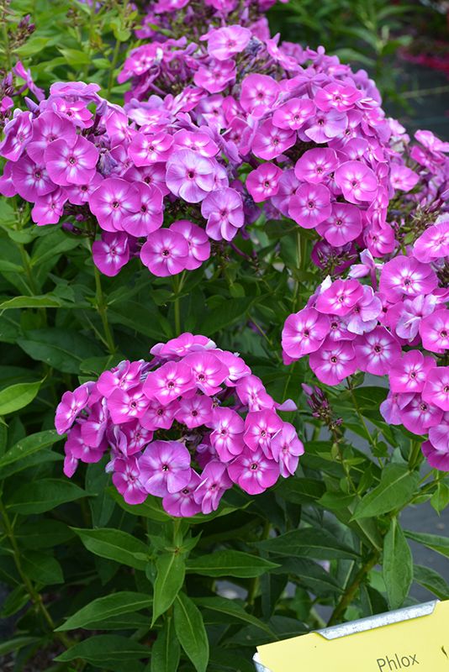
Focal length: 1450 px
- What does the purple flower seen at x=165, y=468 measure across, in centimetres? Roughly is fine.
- 3 cm
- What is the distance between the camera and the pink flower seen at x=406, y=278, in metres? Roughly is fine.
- 0.74 m
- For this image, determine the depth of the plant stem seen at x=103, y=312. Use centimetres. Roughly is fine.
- 84 cm
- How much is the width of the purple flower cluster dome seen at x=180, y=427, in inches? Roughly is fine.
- 5 in
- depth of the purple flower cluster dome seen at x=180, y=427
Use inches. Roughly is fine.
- 28 in
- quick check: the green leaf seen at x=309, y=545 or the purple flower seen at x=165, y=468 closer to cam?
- the purple flower
